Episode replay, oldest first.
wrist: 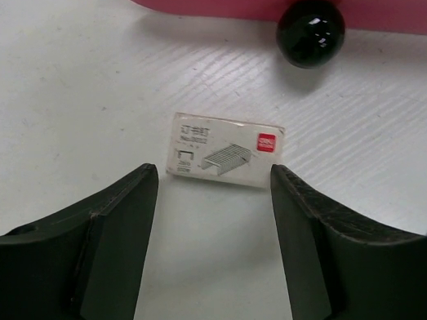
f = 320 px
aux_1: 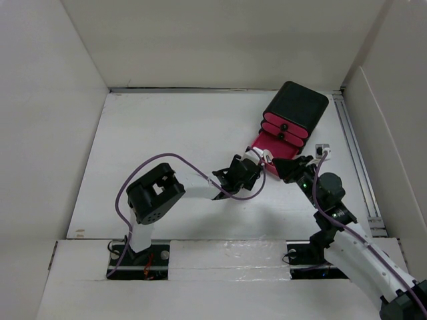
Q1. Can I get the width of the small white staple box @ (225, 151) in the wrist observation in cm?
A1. 3 centimeters

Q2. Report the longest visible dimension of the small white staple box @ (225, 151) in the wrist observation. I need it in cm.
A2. 6 centimeters

